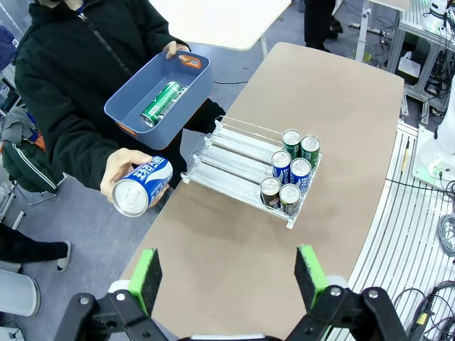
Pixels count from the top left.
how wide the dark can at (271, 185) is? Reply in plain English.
4.4 centimetres, roughly.
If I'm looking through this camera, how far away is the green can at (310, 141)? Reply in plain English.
Its depth is about 64.1 centimetres.
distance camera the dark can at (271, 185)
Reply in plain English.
It's roughly 63.2 centimetres from the lens.
